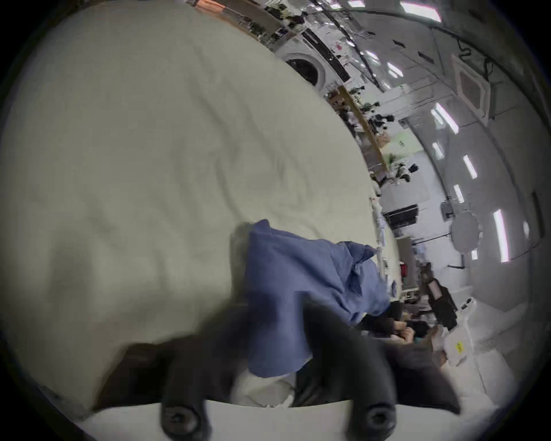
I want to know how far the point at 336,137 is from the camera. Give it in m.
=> 0.598 m.
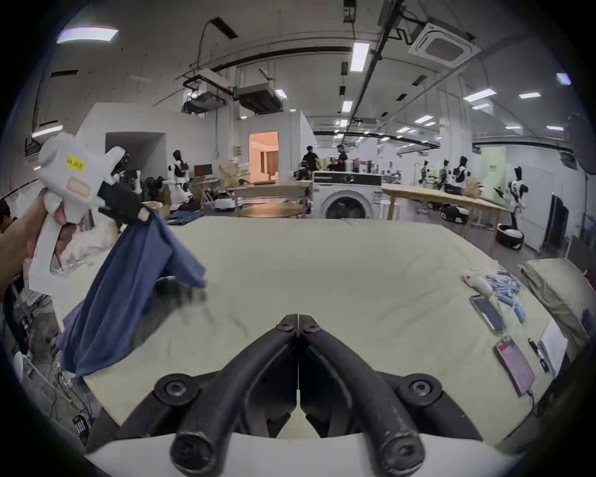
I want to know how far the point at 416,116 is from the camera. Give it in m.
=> 5.551 m.
